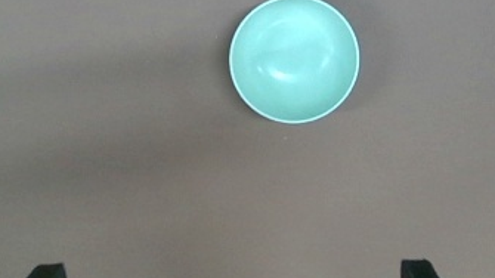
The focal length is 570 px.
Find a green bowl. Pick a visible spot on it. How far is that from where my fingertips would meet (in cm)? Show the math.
Where the fingertips would meet: at (235, 272), depth: about 16.4 cm
Green bowl: at (293, 51), depth: about 63.4 cm
Ahead = object depth - fingertip depth = 63.4 - 16.4 = 47.0 cm
Right of the fingertips: about 3.4 cm
Down from the fingertips: about -7.5 cm
Total distance = sqrt(ahead^2 + right^2 + down^2) = sqrt(47.0^2 + 3.4^2 + (-7.5)^2) = 47.7 cm
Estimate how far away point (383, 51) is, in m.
0.639
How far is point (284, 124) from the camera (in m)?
0.653
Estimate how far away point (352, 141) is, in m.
0.657
